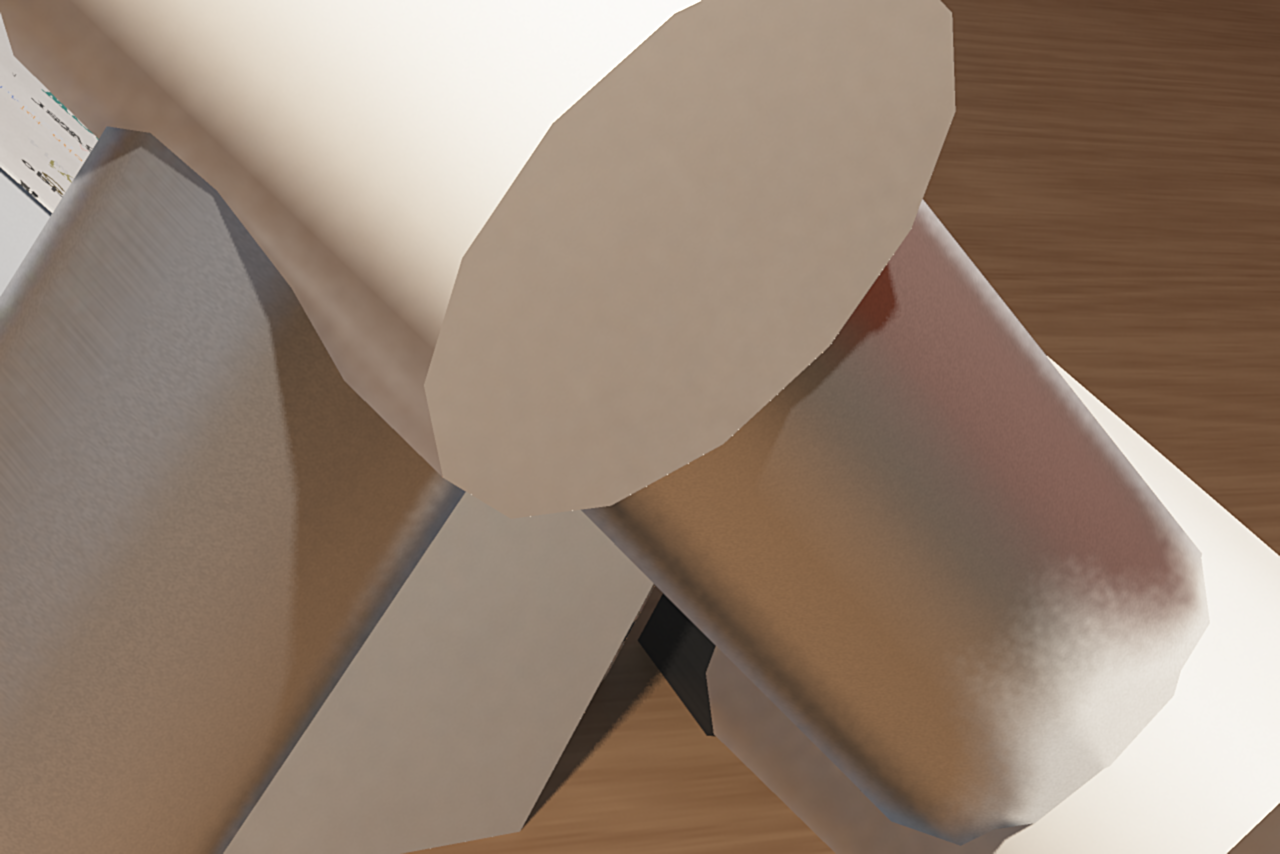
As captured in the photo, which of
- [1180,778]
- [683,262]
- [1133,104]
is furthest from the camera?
[1133,104]

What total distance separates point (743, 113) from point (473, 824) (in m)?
0.648

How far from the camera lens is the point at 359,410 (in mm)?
641

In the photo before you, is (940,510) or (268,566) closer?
(268,566)

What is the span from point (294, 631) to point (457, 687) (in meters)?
0.532

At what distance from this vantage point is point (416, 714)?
3.888 feet

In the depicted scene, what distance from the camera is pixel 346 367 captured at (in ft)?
2.080

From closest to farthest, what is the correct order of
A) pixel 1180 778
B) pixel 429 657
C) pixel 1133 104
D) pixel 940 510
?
pixel 940 510
pixel 1180 778
pixel 429 657
pixel 1133 104

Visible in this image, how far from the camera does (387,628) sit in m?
1.147

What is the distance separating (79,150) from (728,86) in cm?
57.7

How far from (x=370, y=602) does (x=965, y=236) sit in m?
1.157

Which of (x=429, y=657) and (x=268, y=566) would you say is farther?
(x=429, y=657)

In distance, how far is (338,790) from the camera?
118.3 cm

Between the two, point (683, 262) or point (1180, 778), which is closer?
point (683, 262)

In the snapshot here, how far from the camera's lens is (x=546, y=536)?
3.842ft

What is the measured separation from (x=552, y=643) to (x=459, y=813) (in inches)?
2.46

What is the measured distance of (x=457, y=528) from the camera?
1.139 meters

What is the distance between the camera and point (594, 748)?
1324 mm

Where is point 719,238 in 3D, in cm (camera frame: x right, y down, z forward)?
(1.2, -2.8, 63.7)

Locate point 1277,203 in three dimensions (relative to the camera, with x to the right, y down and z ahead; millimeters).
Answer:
(298, -105, 2013)

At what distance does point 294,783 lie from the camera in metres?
1.166

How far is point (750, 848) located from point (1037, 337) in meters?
0.483

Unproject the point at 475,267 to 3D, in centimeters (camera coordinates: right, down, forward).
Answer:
(-2.3, -2.2, 59.9)
